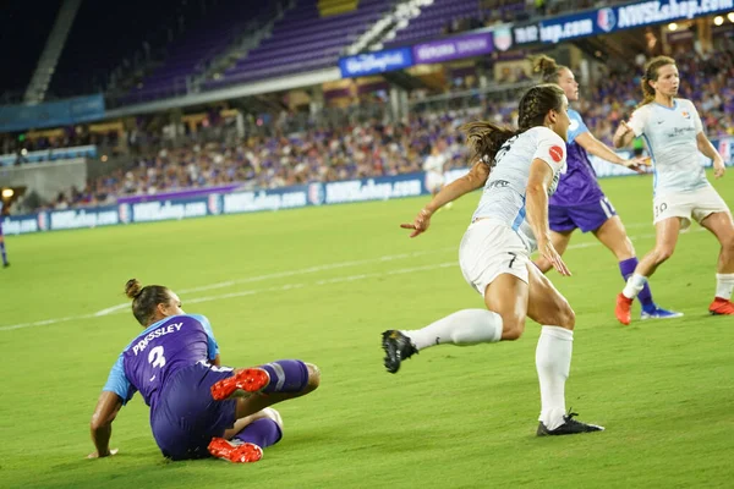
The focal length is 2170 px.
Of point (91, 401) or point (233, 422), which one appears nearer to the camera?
point (233, 422)

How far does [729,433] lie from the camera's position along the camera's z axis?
10.8m

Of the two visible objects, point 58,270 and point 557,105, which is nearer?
point 557,105

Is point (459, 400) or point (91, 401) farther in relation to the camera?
point (91, 401)

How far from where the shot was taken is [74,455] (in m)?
13.4

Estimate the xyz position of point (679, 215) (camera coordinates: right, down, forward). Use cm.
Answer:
(275, -25, 1908)

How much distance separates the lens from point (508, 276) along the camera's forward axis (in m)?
11.7

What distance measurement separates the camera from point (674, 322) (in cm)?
1891

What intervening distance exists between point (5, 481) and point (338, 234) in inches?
1468

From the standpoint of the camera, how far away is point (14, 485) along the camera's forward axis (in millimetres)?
12000

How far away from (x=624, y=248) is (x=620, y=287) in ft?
15.7

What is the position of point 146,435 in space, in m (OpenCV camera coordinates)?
(-1.47, 1.27, 14.41)

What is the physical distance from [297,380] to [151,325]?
124 cm

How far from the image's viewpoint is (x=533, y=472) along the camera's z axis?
10.2 meters

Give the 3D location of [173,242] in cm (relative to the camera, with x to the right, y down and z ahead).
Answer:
(-508, -5, 5691)

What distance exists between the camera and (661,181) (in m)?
19.4

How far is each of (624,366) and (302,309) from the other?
11.4 m

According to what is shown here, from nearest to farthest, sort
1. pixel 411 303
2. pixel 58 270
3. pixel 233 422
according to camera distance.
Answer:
pixel 233 422 → pixel 411 303 → pixel 58 270

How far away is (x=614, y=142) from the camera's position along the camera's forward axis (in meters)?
19.5

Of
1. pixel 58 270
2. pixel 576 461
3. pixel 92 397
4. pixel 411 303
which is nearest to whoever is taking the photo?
pixel 576 461

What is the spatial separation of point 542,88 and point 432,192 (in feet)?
197

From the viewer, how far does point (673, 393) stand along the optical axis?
13.2m

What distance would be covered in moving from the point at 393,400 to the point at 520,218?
9.42 feet
